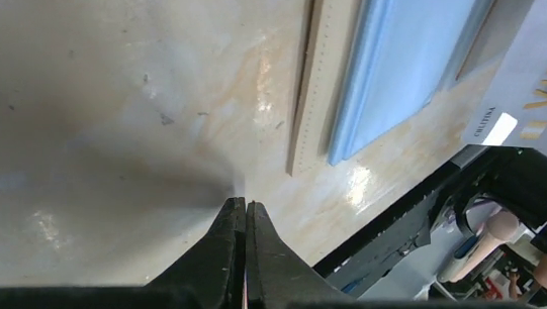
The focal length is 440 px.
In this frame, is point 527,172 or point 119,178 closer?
point 119,178

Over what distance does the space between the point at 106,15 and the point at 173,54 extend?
1.9 centimetres

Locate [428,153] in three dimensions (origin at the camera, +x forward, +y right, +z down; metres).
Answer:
(0.289, 0.099, 0.000)

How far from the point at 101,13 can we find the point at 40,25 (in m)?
0.011

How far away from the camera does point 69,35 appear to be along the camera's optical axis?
7.5 cm

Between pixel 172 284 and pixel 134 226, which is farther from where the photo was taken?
pixel 134 226

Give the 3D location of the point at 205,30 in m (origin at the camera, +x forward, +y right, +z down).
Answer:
(0.097, -0.015, -0.028)

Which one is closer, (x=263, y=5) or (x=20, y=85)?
(x=20, y=85)

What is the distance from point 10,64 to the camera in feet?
0.234

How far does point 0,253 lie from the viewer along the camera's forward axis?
0.314 ft

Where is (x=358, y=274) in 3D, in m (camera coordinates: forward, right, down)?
(0.366, 0.070, 0.099)

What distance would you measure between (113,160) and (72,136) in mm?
14

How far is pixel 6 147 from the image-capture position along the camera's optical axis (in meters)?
0.081

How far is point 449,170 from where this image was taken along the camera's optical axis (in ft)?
1.239

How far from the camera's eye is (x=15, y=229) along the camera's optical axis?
9.4 centimetres

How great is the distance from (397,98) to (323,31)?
0.220ft

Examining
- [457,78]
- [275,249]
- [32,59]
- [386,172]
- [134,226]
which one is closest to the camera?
[32,59]

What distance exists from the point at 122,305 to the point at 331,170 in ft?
0.552

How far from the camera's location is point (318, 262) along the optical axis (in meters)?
0.301

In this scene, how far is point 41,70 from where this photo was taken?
0.076 meters

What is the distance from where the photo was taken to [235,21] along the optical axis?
0.101m

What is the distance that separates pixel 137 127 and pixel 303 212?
121 mm

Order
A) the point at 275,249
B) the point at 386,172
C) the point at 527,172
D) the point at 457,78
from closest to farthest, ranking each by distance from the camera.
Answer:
the point at 275,249
the point at 457,78
the point at 386,172
the point at 527,172
